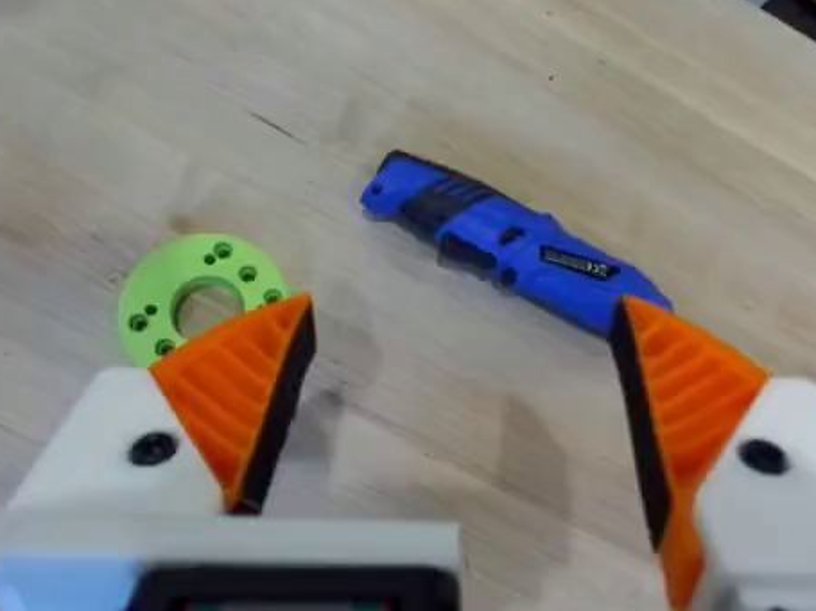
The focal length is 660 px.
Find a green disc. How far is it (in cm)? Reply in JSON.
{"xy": [205, 260], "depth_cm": 36.3}
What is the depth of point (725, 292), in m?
0.464
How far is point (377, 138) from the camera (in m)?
0.431
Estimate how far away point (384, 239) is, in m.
0.411
